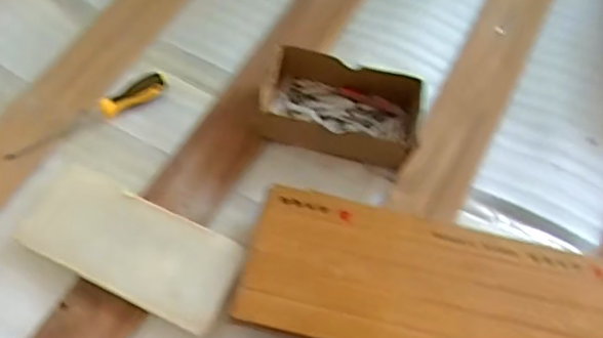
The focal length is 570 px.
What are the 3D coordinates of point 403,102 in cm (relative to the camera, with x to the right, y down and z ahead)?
(12.0, -7.8, 67.4)

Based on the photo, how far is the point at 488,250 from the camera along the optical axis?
1.902ft

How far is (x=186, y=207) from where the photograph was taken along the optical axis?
638mm

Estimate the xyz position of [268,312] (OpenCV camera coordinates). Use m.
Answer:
(-0.033, 0.142, 0.568)

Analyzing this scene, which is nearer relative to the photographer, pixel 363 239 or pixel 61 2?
pixel 363 239

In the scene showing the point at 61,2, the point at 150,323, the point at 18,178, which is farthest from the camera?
the point at 61,2

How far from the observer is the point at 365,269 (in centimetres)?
57.9

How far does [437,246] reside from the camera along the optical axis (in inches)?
22.99

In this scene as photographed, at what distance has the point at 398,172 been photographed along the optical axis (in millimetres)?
667

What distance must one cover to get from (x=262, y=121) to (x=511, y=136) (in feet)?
1.032

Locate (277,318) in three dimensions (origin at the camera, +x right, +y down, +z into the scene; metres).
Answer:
(-0.024, 0.147, 0.567)

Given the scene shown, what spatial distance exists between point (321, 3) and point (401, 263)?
0.382 m

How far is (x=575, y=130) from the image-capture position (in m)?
0.687

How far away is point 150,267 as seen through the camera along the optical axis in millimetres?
593

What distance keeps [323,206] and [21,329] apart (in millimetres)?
324

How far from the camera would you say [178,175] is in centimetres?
65.1

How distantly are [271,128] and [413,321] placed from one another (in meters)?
0.265

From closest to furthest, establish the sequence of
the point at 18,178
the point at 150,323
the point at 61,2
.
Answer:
1. the point at 150,323
2. the point at 18,178
3. the point at 61,2

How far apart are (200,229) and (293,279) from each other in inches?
4.54

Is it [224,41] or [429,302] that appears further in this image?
[224,41]

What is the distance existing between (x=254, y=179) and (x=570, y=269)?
345 mm

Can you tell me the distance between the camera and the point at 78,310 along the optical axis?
0.579 metres

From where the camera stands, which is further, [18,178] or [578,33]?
[578,33]
